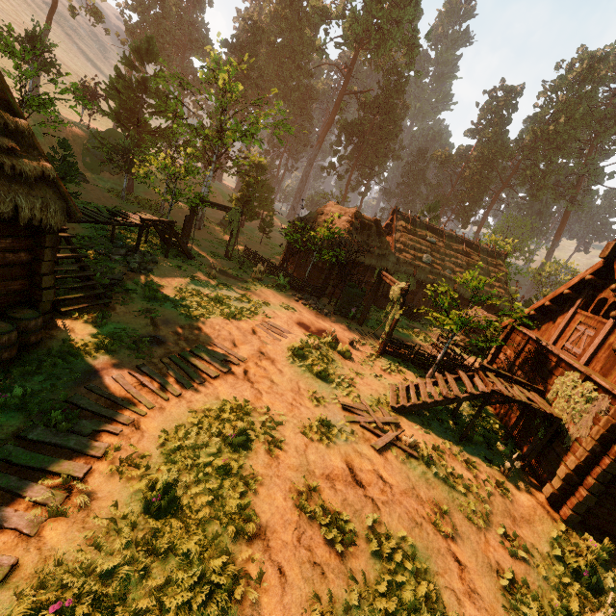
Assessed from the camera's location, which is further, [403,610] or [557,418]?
[557,418]

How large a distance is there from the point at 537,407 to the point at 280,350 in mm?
8786

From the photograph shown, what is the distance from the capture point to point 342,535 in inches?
241

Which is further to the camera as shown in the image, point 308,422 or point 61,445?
point 308,422

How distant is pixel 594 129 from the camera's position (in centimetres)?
5391

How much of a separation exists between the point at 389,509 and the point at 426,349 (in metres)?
13.4

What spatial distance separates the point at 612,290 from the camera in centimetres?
1002

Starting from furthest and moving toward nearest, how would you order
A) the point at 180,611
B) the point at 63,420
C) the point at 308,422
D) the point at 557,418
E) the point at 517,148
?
the point at 517,148
the point at 557,418
the point at 308,422
the point at 63,420
the point at 180,611

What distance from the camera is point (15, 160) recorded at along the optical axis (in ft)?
22.0

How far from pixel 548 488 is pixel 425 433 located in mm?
3537

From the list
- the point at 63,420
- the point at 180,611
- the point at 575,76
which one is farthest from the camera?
the point at 575,76

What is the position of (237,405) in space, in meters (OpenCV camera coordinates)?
(-1.91, 2.63, 8.30)

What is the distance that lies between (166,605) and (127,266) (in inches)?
485

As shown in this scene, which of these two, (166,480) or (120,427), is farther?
(120,427)

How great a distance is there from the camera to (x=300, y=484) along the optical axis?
268 inches

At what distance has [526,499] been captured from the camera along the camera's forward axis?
9.03 m

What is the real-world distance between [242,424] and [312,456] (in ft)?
6.38

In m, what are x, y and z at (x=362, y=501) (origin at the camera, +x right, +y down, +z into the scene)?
(1.25, 4.45, 7.07)

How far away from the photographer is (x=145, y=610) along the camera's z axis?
4160 millimetres

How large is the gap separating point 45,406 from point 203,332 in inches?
206

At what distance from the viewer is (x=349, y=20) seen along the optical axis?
4194 cm

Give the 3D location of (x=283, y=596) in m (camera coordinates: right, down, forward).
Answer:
(-0.39, 4.63, 4.95)

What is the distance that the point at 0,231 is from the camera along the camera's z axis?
6.81 m
